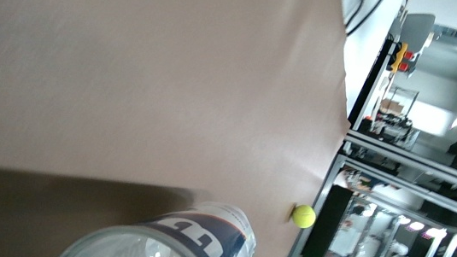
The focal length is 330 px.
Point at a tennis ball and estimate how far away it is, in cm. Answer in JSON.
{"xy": [302, 216], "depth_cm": 100.5}
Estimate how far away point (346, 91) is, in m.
0.949
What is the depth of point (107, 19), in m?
0.154
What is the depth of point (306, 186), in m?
1.021
